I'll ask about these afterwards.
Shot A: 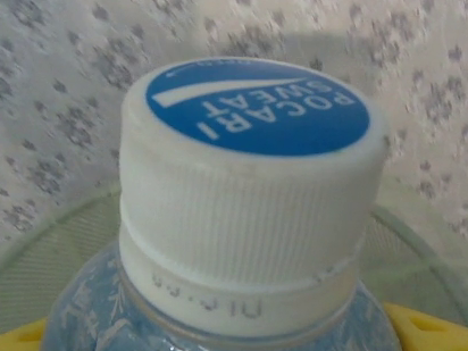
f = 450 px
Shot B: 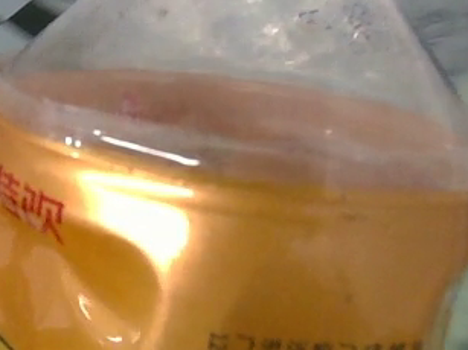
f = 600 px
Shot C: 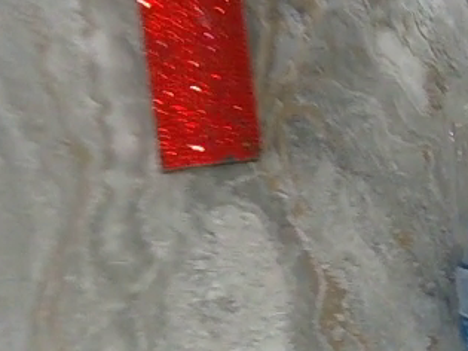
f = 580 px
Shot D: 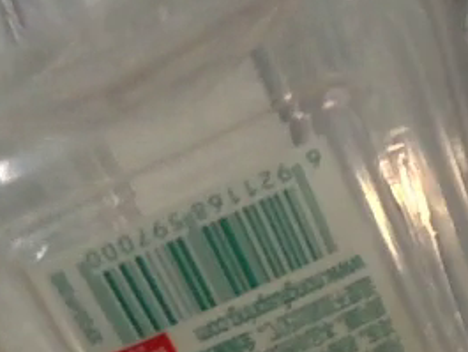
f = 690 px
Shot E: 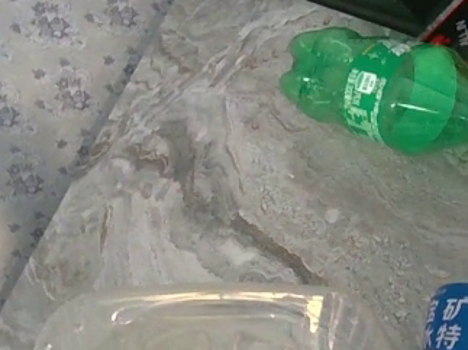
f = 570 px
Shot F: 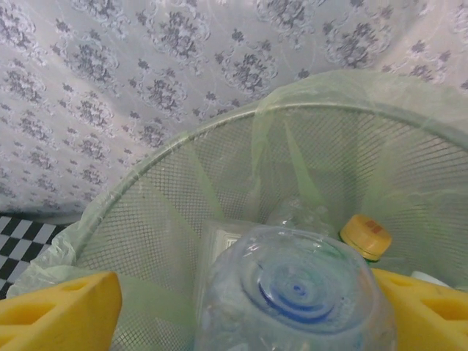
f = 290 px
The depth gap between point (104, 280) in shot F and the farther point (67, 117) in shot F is 32.7 cm.
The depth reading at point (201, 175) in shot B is 5.0 cm.
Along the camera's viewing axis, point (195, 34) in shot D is 10.9 cm out.
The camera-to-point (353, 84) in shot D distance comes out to 10.7 cm.
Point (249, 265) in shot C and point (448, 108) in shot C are 11.2 cm apart.
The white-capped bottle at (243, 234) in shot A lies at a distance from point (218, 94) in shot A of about 2.3 cm.
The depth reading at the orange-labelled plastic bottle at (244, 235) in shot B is 5.0 cm.
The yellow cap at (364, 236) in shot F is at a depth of 19.1 cm.
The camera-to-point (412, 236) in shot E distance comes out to 32.4 cm.
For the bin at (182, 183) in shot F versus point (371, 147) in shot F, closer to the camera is point (371, 147) in shot F.
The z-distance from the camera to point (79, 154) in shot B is 5.0 cm.
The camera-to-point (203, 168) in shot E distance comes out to 48.3 cm.
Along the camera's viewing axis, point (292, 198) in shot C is 24.4 cm out.
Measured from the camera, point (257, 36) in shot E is 51.0 cm away.
